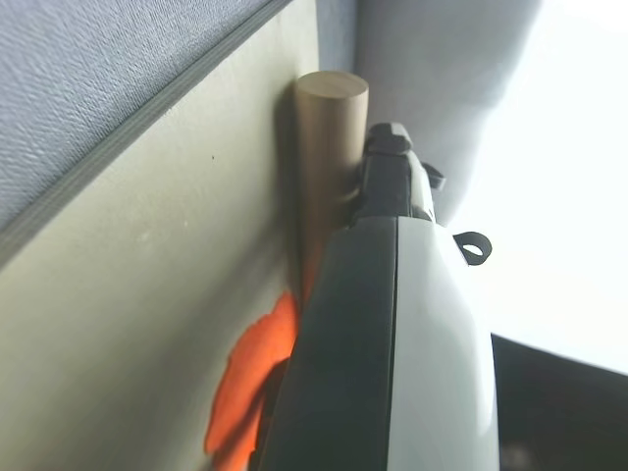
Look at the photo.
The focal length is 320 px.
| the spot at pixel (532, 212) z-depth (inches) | 11 |
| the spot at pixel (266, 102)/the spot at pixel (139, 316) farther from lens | spot at pixel (266, 102) |
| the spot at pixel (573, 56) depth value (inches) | 7 |
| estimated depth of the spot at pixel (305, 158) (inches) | 4 |
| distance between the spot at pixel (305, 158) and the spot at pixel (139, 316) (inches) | 3 |
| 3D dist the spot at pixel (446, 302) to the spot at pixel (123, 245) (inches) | 3 |
